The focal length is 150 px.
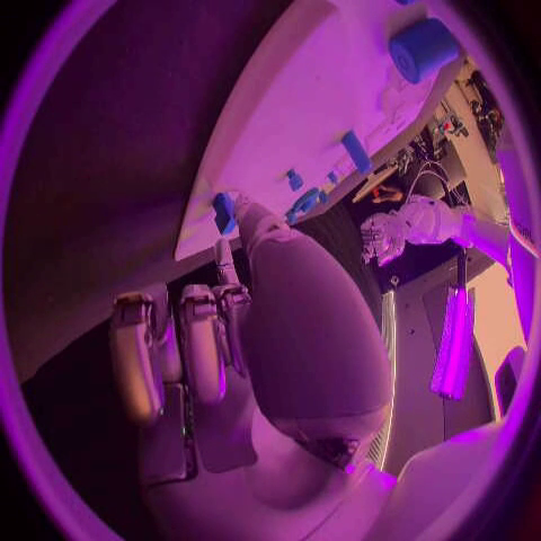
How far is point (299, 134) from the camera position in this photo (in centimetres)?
8.8

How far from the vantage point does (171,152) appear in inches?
2.62

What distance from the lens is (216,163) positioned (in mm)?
79

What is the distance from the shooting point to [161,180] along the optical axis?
7.7 centimetres

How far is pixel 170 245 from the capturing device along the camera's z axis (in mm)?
144

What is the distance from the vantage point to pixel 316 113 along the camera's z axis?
0.244 ft

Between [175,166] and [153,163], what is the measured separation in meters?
0.014

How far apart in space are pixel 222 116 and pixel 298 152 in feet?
0.224

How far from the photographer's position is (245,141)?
0.232 feet

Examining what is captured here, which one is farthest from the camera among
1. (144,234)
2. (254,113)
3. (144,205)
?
(144,234)

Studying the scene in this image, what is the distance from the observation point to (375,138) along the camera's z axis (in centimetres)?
17.1

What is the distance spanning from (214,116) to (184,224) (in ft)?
0.273

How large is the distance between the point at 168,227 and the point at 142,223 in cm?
2.8

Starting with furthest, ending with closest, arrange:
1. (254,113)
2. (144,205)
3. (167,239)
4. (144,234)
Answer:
(167,239), (144,234), (144,205), (254,113)

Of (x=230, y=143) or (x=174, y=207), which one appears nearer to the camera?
(x=230, y=143)

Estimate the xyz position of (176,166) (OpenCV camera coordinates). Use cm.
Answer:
(-5.6, -5.2, 7.6)

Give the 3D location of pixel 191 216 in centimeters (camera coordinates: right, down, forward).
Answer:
(-6.6, -3.8, 12.2)

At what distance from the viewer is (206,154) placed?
0.080 m

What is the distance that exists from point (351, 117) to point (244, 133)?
10.4 centimetres

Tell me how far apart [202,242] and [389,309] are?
2772 mm

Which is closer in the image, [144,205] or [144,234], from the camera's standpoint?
[144,205]

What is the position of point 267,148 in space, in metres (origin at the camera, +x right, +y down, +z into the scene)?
(0.001, -0.063, 0.086)

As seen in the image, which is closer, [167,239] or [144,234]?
[144,234]
